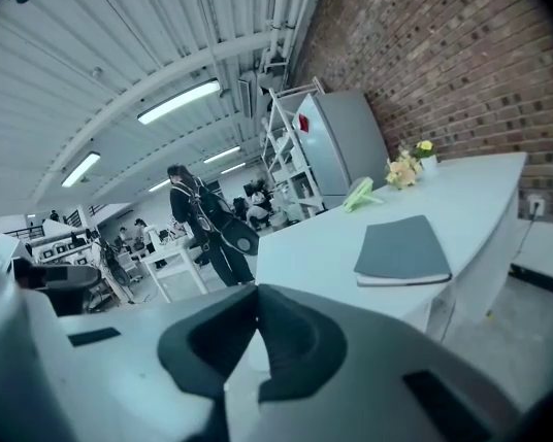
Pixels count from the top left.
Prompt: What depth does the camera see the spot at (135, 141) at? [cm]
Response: 222.4 cm

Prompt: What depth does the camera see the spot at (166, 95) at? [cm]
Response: 161.8 cm

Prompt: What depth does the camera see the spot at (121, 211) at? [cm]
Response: 341.1 cm

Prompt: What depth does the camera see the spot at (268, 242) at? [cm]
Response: 65.1 cm

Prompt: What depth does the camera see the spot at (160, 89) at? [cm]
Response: 143.4 cm

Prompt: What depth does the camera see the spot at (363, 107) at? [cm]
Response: 108.0 cm

